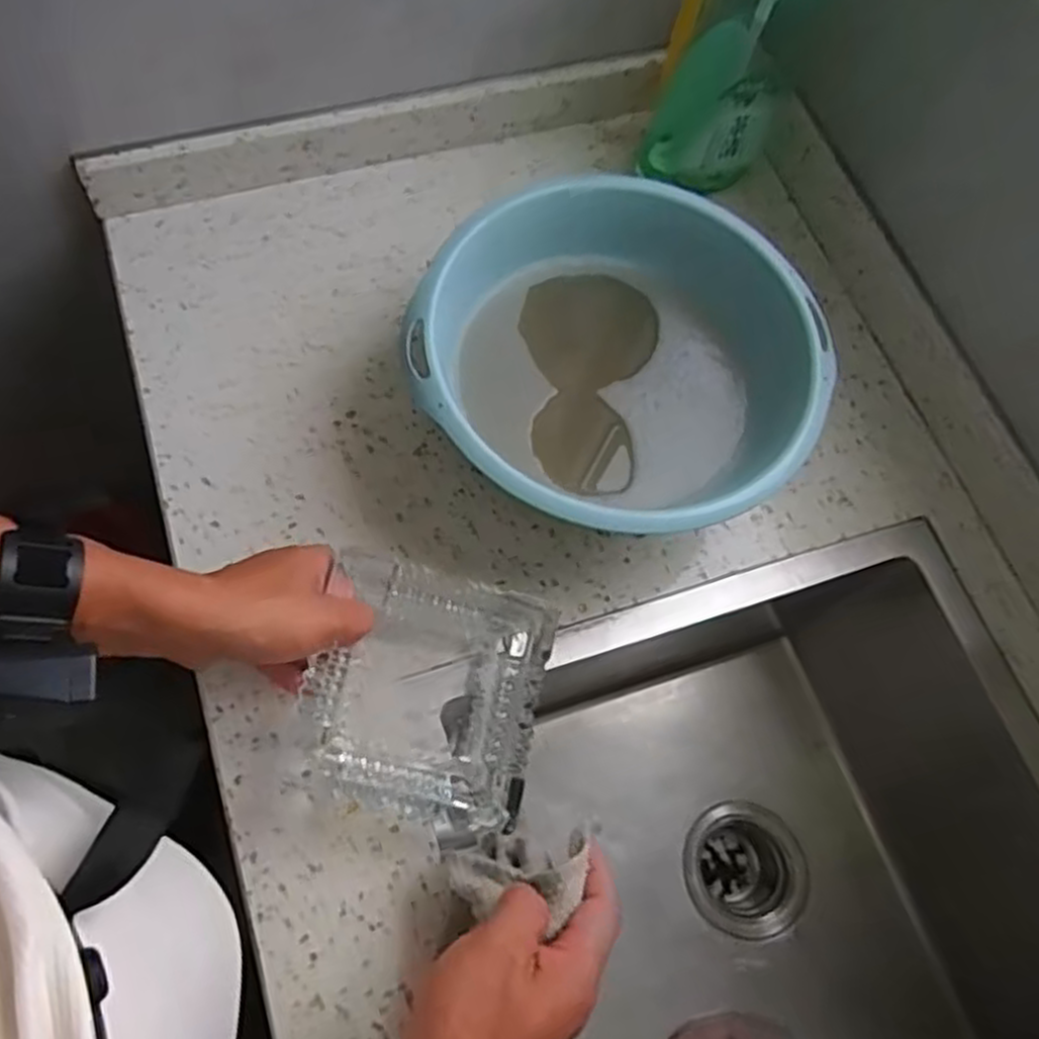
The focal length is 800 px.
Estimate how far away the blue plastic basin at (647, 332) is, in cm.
57.9
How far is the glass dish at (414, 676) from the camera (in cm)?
52.4
